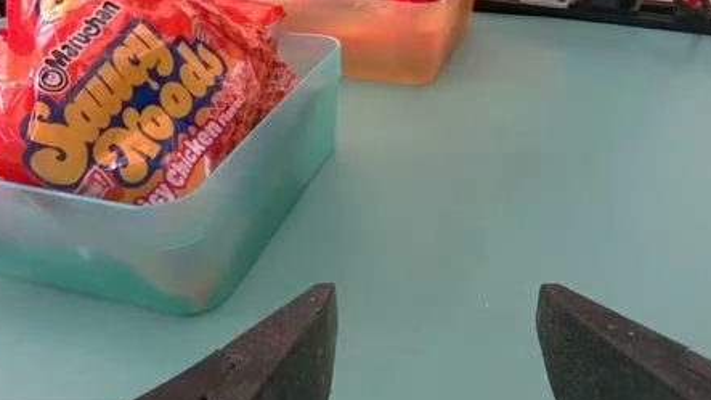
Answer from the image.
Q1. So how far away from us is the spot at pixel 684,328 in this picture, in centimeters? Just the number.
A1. 20.9

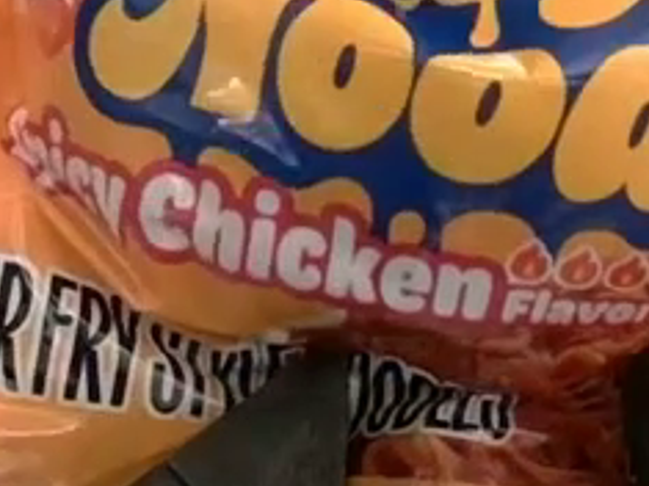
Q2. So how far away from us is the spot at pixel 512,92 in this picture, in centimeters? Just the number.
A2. 7.8

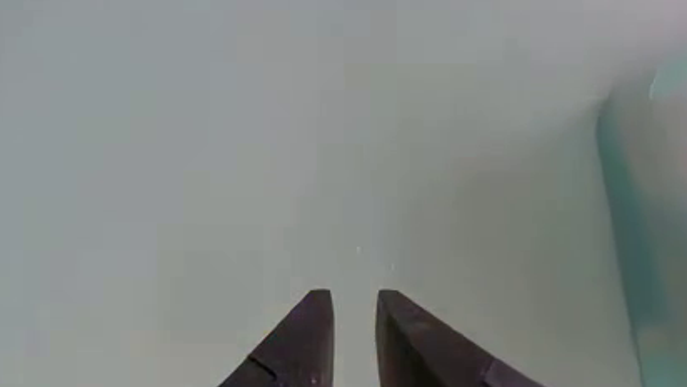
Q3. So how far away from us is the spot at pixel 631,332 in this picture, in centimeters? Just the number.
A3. 24.9

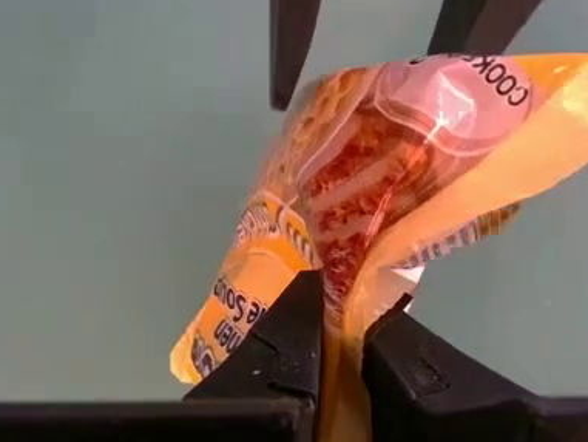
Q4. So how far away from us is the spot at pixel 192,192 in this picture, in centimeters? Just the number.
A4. 21.9

